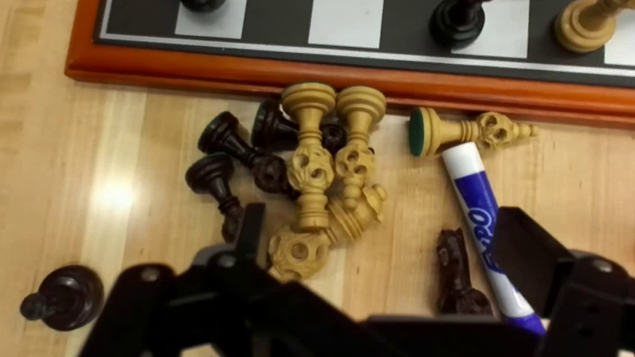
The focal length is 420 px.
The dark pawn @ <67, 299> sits 0.228 meters from the camera.
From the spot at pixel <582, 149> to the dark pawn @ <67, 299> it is 0.301 meters.
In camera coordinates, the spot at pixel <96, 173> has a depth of 0.251 meters.
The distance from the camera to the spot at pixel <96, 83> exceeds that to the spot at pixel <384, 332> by 0.172 meters.
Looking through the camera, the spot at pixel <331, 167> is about 0.216 meters away.
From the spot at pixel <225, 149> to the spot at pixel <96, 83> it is 0.103 meters.
